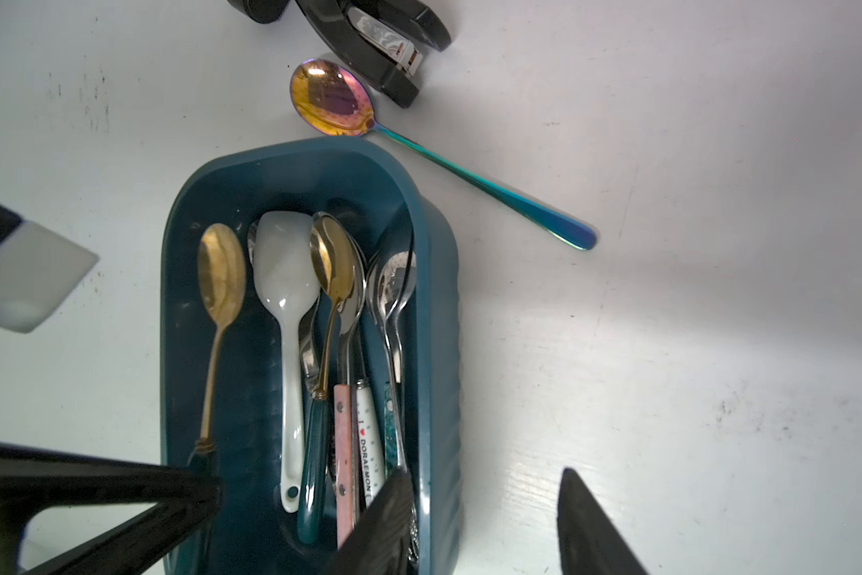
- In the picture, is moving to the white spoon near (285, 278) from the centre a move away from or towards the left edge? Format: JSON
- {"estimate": "towards"}
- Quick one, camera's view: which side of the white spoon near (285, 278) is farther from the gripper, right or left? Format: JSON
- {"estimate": "left"}
